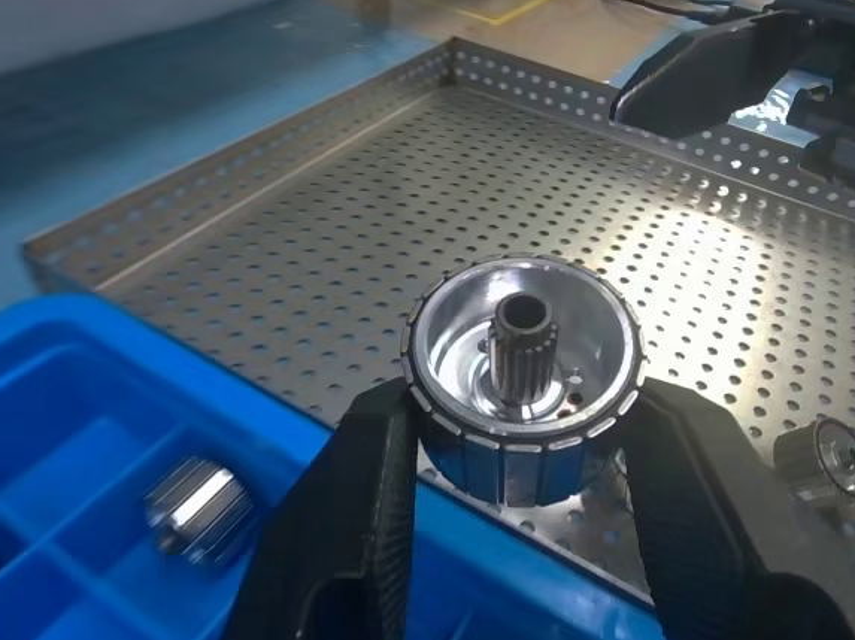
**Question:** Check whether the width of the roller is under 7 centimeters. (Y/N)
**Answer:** Y.

